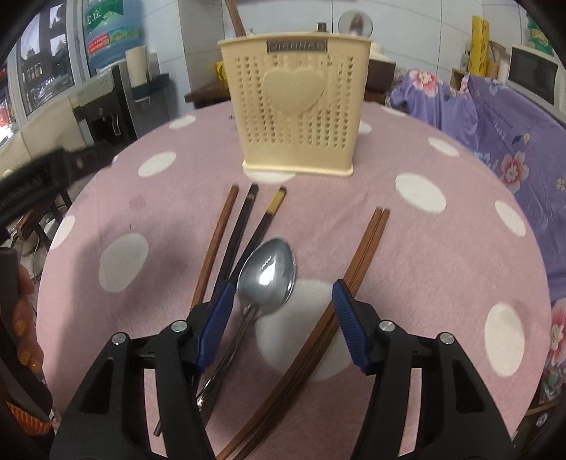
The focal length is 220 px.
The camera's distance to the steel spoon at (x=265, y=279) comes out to 136 mm.
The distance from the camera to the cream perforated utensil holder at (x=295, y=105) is 185 mm.
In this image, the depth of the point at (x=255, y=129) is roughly 216 mm.
